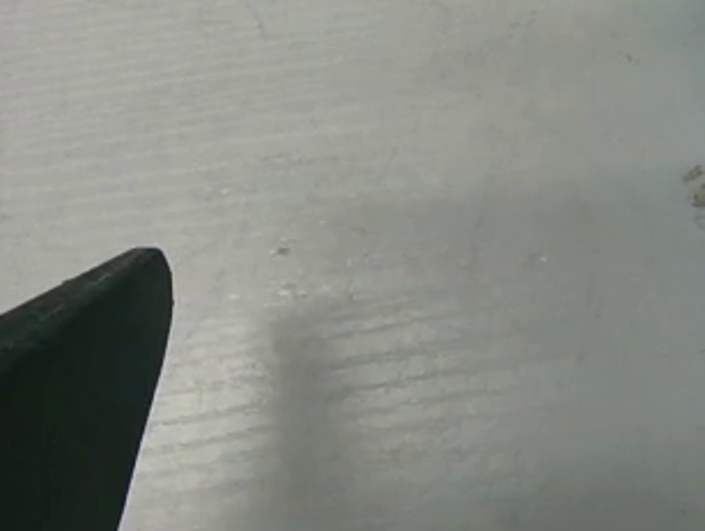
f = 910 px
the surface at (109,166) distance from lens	20.5 cm
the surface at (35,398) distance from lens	10.8 cm
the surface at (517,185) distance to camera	18.7 cm
